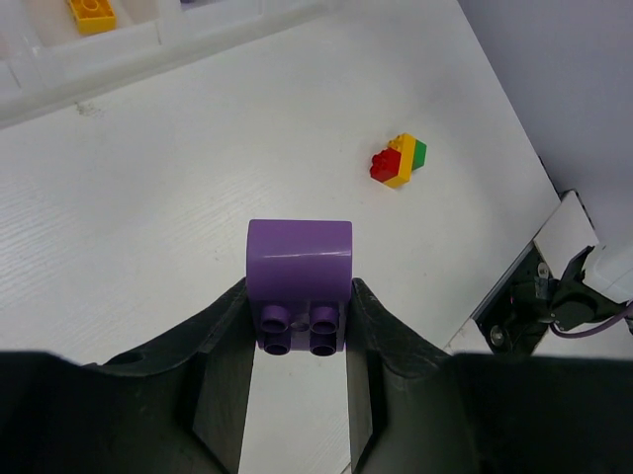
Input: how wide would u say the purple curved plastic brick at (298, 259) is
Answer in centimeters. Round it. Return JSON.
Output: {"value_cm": 3}
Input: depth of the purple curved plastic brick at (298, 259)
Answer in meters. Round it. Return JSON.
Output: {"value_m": 0.11}
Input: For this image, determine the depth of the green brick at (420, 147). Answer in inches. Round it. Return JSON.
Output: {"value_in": 20}
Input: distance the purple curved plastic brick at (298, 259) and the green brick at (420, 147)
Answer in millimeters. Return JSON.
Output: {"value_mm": 432}
